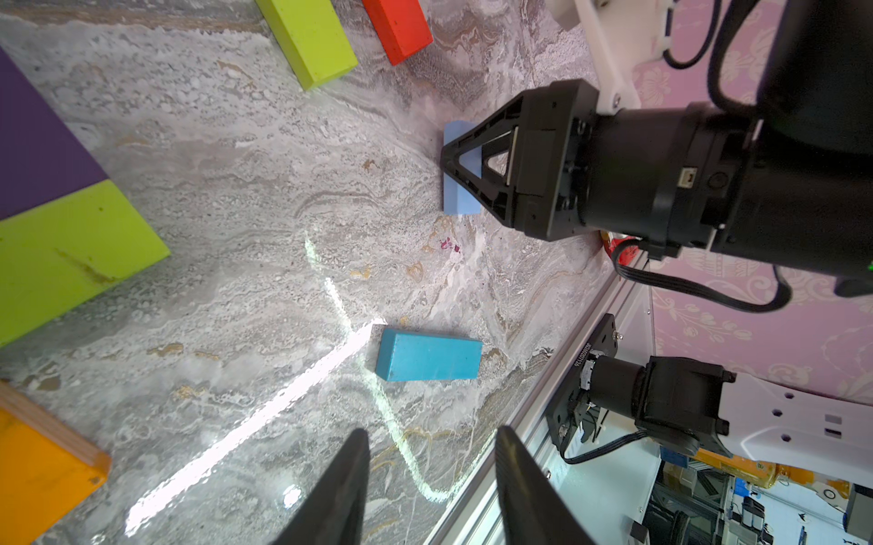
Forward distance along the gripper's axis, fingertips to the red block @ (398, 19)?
Approximately 159 millimetres.
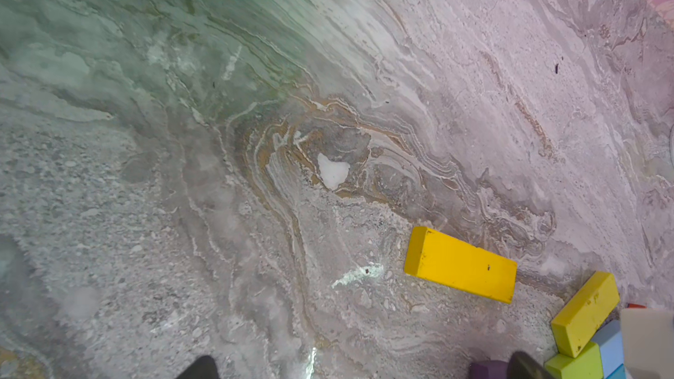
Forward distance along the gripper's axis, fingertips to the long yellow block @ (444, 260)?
Approximately 97 millimetres.
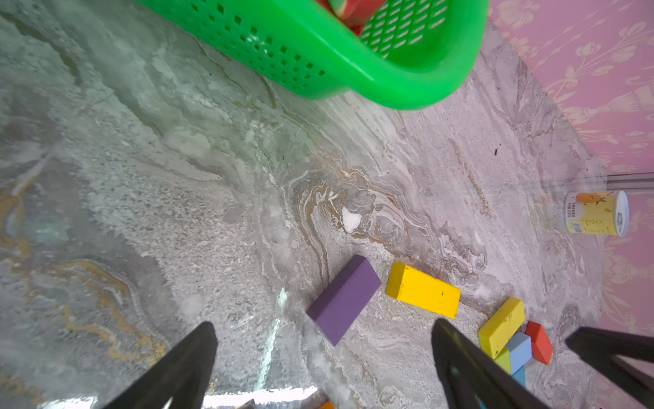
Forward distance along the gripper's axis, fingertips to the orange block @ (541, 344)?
Approximately 148 millimetres.
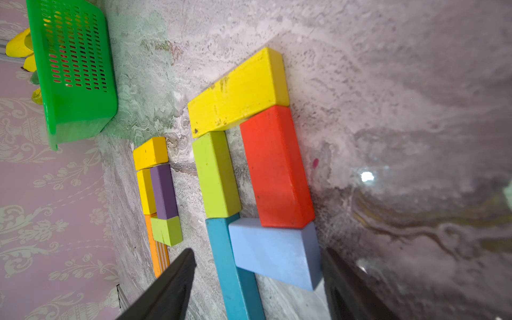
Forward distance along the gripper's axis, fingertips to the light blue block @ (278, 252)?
Approximately 5 millimetres.
